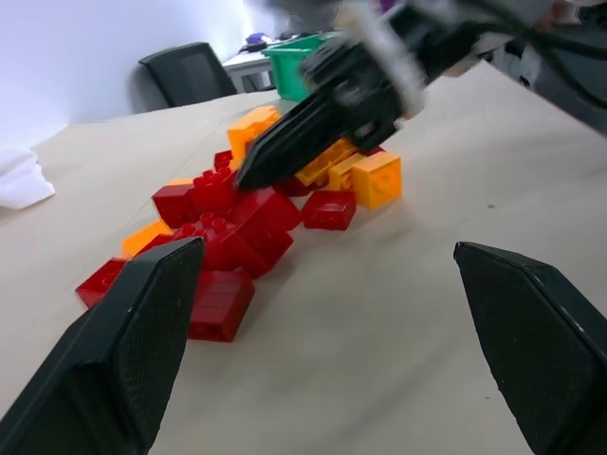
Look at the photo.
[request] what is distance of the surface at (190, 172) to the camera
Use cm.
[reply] About 42.7 centimetres.
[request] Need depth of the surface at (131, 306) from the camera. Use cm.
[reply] About 6.4 centimetres.
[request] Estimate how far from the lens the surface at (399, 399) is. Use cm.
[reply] About 14.3 centimetres.
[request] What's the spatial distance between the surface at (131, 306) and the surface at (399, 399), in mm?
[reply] About 117 millimetres.
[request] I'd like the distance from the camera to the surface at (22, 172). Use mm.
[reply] About 459 millimetres.
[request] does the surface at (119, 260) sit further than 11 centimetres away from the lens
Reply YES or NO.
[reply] YES.
